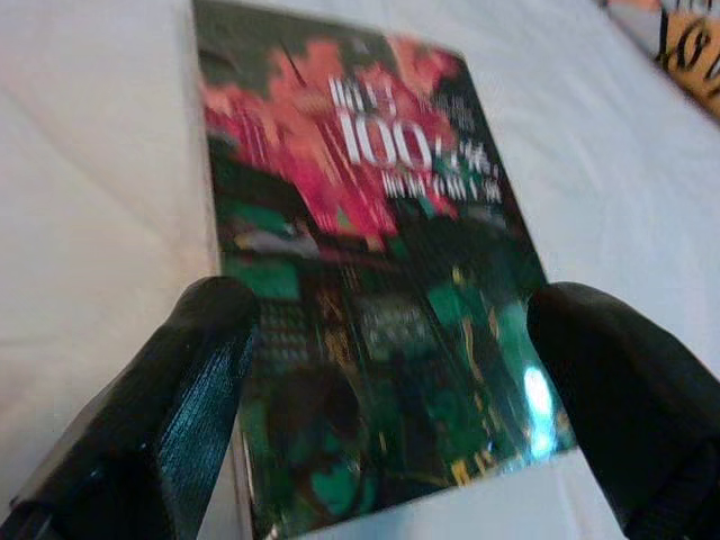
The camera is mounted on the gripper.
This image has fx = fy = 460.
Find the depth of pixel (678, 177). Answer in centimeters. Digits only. 37.2
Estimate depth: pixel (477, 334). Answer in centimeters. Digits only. 18.7
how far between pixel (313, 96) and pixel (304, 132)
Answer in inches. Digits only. 0.9
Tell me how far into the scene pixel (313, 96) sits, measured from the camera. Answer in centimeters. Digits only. 20.2
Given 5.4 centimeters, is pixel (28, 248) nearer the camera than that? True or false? false
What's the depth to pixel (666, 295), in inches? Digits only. 11.4
